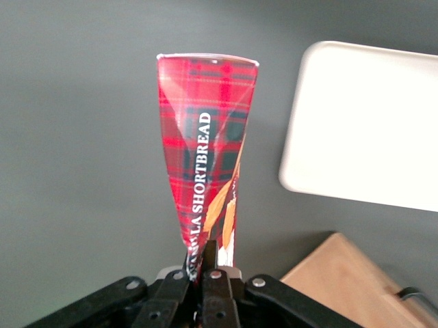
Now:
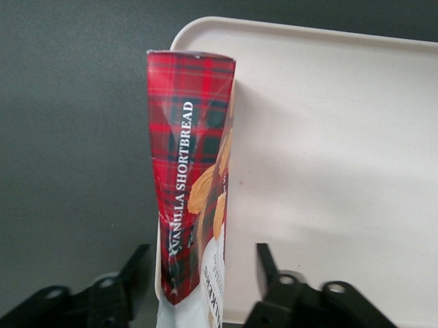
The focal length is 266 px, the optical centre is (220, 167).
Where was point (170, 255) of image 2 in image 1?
moved
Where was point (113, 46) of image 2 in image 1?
[276, 52]
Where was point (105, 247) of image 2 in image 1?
[255, 154]
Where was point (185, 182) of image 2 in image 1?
moved
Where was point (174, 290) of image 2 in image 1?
moved
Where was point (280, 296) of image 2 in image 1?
on the gripper
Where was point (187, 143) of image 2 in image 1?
moved
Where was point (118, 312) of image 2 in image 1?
on the gripper
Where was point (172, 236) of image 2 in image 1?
moved
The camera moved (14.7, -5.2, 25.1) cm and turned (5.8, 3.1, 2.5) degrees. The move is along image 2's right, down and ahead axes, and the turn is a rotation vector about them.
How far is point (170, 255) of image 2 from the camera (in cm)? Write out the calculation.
In image 1: it moved, so can't triangulate
Depth by eye ≈ 12.8 cm
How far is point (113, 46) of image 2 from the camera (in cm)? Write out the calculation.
In image 1: (276, 52)
Lens distortion: small
Without the rotation = (276, 52) rotated by (-5.8, -3.1, -2.5) degrees = (255, 82)
Disparity in x = 255 − 113 = 142 px
Pixels from centre = 255 − 220 = 35 px
Depth = (focal length × move right − pixels from centre × move ahead) ÷ disparity = (266 × 14.7 − 35 × 25.1) ÷ 142 = (3910.2 − 878.5) ÷ 142 = 3031.7 ÷ 142 = 21.3 cm
